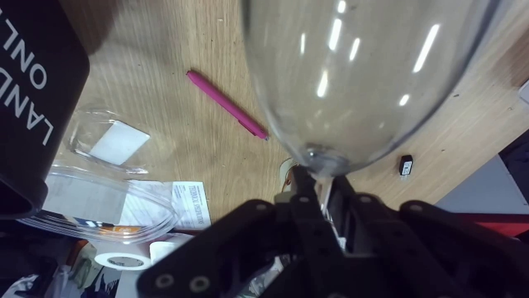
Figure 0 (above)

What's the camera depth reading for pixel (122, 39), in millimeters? about 303 mm
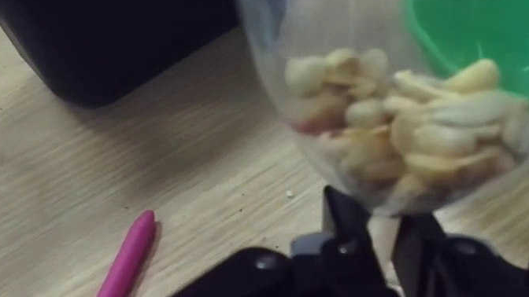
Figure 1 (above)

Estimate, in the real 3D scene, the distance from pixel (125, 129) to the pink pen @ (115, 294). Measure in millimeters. about 118 mm
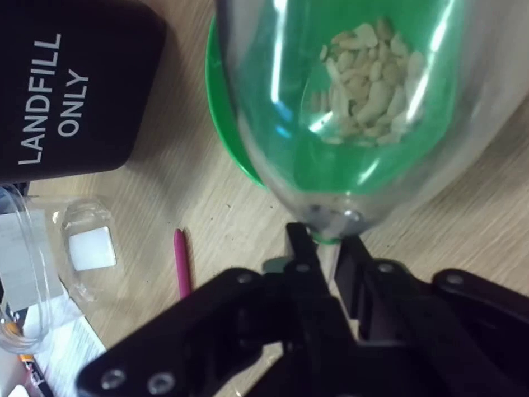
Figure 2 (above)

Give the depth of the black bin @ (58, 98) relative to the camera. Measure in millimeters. about 321 mm
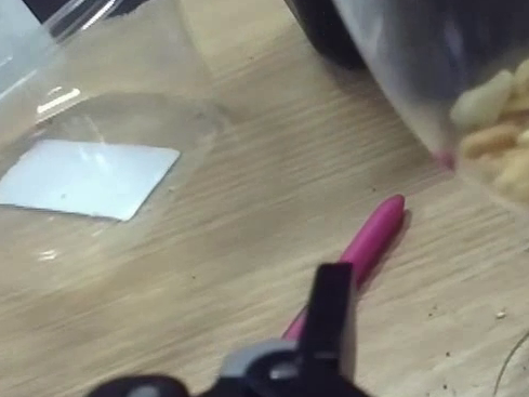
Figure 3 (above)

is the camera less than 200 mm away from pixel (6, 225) no
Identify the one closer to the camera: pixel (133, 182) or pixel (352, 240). pixel (352, 240)
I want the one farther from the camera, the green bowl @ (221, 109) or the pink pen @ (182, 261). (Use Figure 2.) the pink pen
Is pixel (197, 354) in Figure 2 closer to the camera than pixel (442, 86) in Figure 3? yes
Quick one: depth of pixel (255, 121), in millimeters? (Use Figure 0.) about 402 mm
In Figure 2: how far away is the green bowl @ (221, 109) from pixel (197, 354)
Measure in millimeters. about 199 mm
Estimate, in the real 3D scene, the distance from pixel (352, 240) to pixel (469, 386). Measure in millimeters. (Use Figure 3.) about 81 mm
